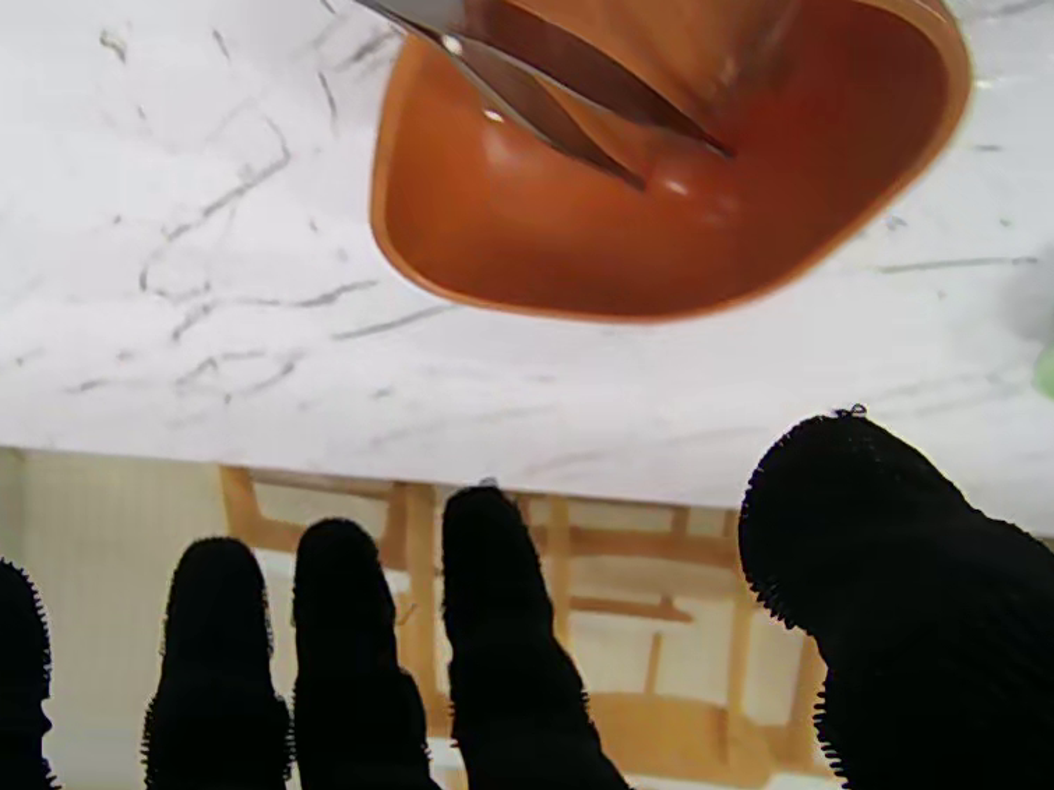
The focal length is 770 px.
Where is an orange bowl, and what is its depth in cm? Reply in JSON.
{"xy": [510, 228], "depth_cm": 17.7}
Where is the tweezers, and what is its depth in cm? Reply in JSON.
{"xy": [573, 64], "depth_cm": 14.4}
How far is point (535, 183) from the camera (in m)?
0.172
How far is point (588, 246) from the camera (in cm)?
17.7
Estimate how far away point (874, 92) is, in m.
0.126
